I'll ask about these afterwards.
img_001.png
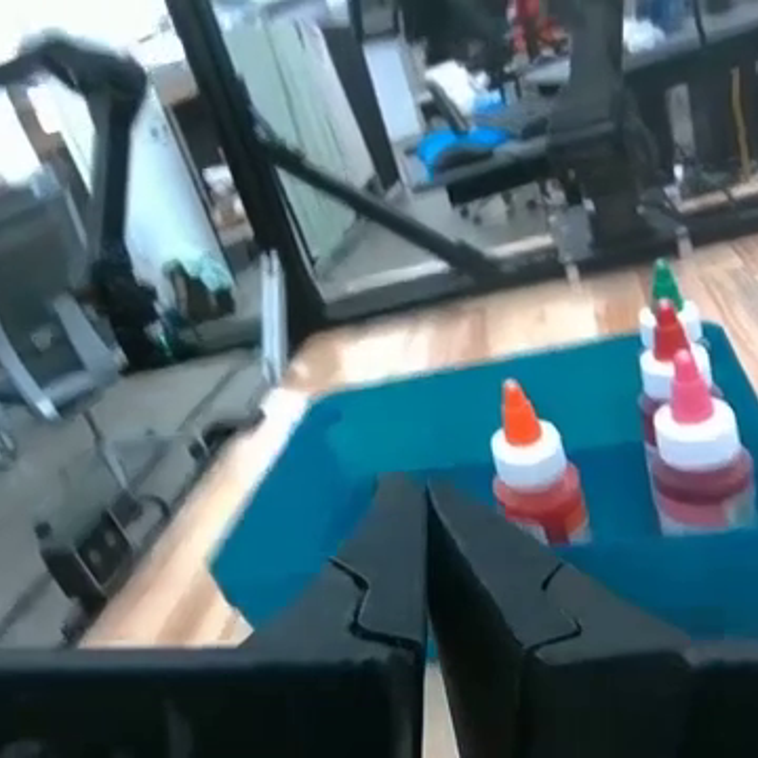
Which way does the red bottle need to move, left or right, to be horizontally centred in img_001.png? left
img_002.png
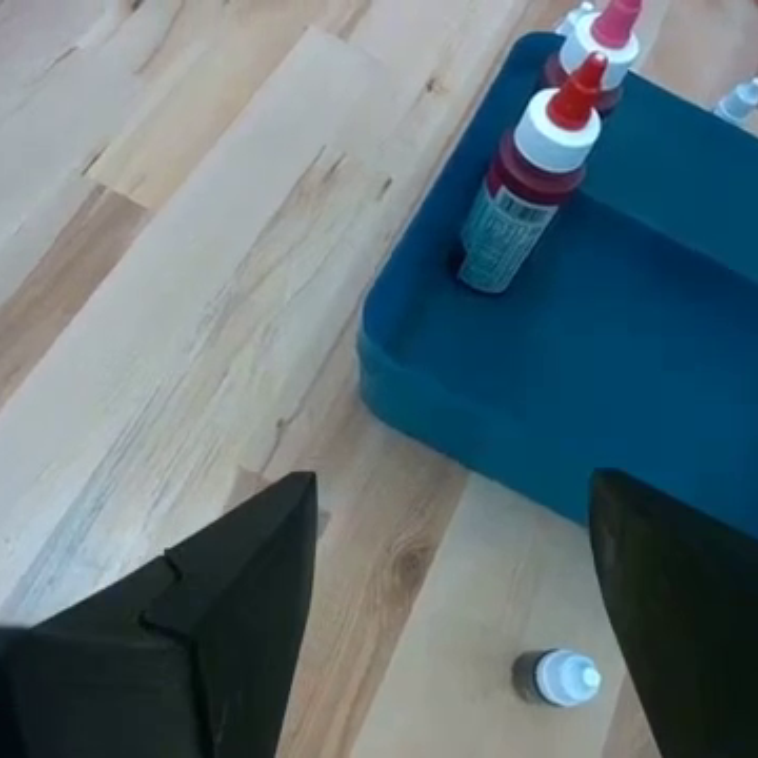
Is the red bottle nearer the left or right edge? right
